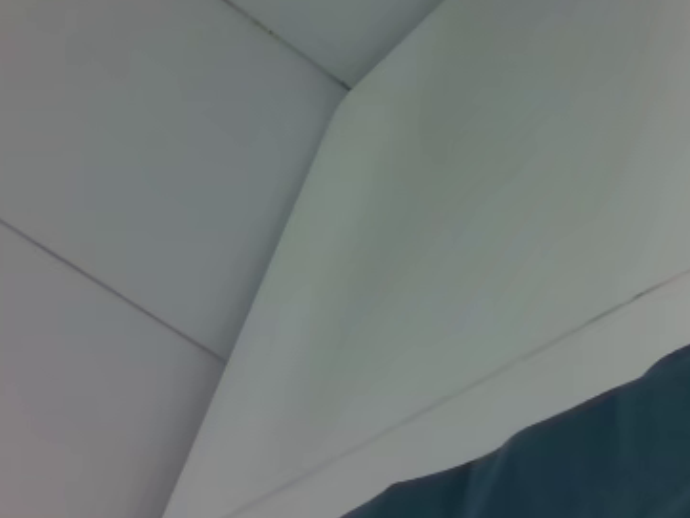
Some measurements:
estimated depth of the point at (x=0, y=144) - 1.065 m.
sensor-to-point at (x=606, y=165) distance - 0.659 m.
depth reading for the point at (x=174, y=293) - 1.119 m.
